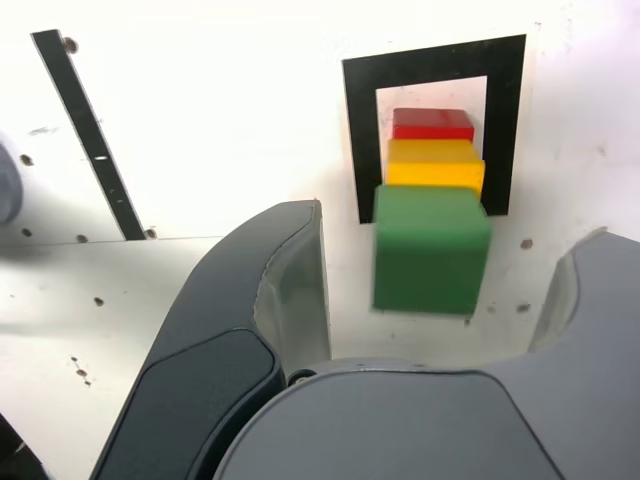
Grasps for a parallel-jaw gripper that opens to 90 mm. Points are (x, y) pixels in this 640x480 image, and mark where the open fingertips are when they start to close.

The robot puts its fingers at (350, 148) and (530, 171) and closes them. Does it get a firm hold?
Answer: No

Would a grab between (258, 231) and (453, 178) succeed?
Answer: No

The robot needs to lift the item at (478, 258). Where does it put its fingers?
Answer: [[349, 216], [501, 222]]

